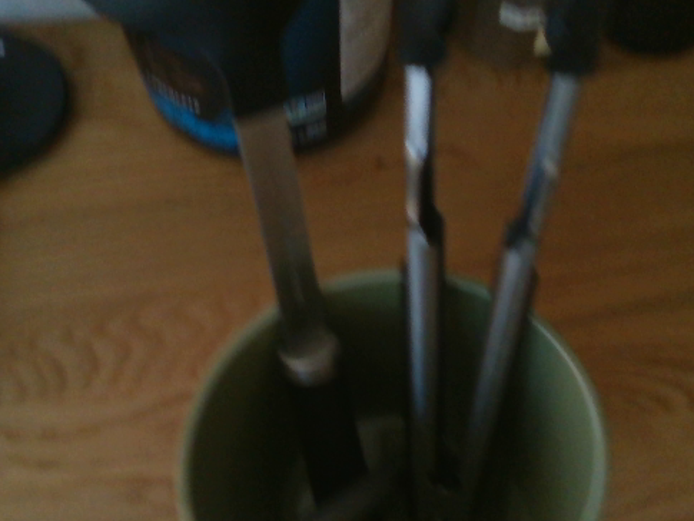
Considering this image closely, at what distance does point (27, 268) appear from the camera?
1.401 ft

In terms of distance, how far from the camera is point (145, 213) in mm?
440

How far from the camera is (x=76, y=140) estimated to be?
18.04 inches

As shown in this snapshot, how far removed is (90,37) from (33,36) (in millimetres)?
31

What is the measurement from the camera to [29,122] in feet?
1.482

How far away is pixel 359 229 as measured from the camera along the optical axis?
1.439 ft

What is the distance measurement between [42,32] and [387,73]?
0.637 feet

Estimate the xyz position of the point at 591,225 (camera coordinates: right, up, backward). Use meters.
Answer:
(0.123, 0.018, -0.438)

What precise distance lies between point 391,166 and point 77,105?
0.562ft

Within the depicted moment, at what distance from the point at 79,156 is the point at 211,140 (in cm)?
7.3

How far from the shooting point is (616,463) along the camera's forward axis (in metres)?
0.388

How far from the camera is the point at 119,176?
0.449 m

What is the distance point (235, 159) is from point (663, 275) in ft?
0.730

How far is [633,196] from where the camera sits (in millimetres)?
446

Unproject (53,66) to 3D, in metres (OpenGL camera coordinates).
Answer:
(-0.157, 0.104, -0.467)

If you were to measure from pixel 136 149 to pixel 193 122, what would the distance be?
47 millimetres

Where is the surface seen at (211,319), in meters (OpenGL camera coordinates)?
(-0.065, -0.029, -0.416)

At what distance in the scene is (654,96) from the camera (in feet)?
1.551
